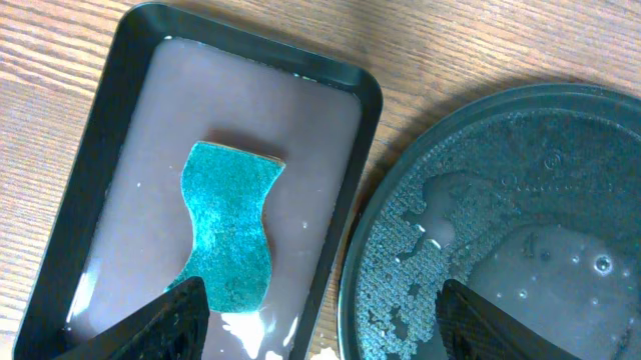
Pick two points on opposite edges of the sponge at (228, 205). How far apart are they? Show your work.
Actual size ≈ 11.3 cm
Edges: (216, 310), (235, 149)
Size in the image = √((235 − 216)² + (310 − 149)²) = 162 px
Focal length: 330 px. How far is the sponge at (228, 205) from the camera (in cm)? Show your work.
Depth = focal length × actual size / size in the image = 330 × 11.3 / 162 = 23.0 cm
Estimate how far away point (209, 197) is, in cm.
23.0
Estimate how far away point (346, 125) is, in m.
0.26
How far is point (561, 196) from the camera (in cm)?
27.3
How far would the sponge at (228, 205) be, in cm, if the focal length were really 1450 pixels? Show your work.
Depth = focal length × actual size / size in the image = 1450 × 11.3 / 162 = 101.1 cm
